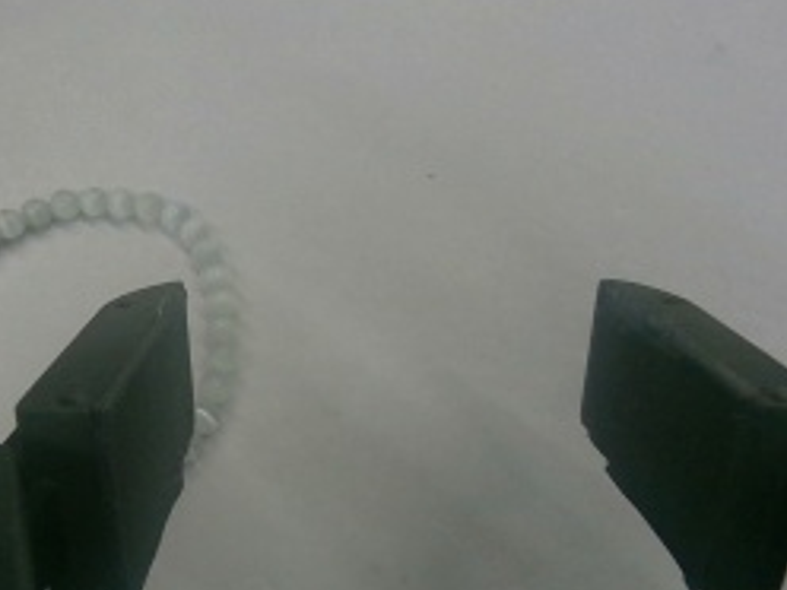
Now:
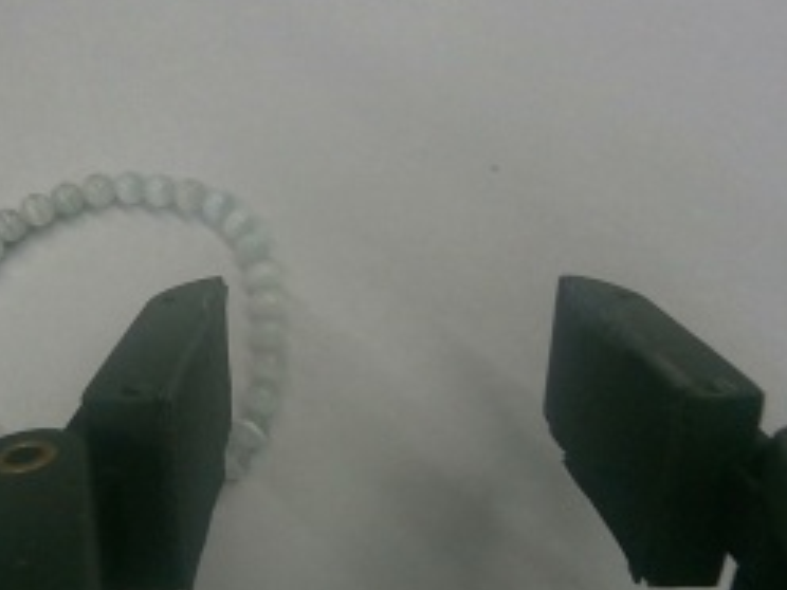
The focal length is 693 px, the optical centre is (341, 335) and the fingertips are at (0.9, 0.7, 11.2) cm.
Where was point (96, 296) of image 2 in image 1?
[63, 301]
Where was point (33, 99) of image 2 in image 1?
[5, 124]
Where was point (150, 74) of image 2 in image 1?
[114, 98]
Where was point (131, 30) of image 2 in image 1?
[97, 58]
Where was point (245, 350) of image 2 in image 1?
[202, 347]
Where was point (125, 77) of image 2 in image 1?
[91, 102]
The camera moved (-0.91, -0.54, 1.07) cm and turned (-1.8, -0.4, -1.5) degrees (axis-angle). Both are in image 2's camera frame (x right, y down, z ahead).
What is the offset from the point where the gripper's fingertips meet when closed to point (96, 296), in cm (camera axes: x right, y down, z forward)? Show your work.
In image 1: (63, 301)
Lens distortion: small
With the camera's turn undone = (63, 301) rotated by (1.8, 0.4, 1.5) degrees = (69, 272)
Disparity in x = 69 − 96 = -27 px
Pixels from centre = 69 − 341 = -272 px
Depth = (focal length × move right − pixels from centre × move ahead) / disparity = (693 × (-0.91) − (-272) × 1.07) / (-27) = (-630.63 − (-291.04)) / (-27) = -339.59 / (-27) = 12.6 cm
Right of the camera = (x − centre x) × depth / focal length = (96 − 341) × 12.6 / 693 = -4.5 cm
Down from the camera = (y − centre y) × depth / focal length = (296 − 335) × 12.6 / 693 = -0.7 cm
From the fingertips = (right, down, depth) − fingertips = (-4.5, -0.7, 12.6) − (0.9, 0.7, 11.2) = (-5.4, -1.4, 1.4) cm
Between the fingers? no
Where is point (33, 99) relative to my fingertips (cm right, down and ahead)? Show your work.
In image 1: (5, 124)
Lens distortion: small
With the camera's turn undone = (5, 124) rotated by (1.8, 0.4, 1.5) degrees = (13, 92)
Disparity in x = 13 − 33 = -20 px
Pixels from centre = 13 − 341 = -328 px
Depth = (focal length × move right − pixels from centre × move ahead) / disparity = (693 × (-0.91) − (-328) × 1.07) / (-20) = (-630.63 − (-350.96)) / (-20) = -279.67 / (-20) = 14.0 cm
Right of the camera = (x − centre x) × depth / focal length = (33 − 341) × 14.0 / 693 = -6.2 cm
Down from the camera = (y − centre y) × depth / focal length = (99 − 335) × 14.0 / 693 = -4.8 cm
From the fingertips = (right, down, depth) − fingertips = (-6.2, -4.8, 14.0) − (0.9, 0.7, 11.2) = (-7.1, -5.5, 2.8) cm
Between the fingers? no
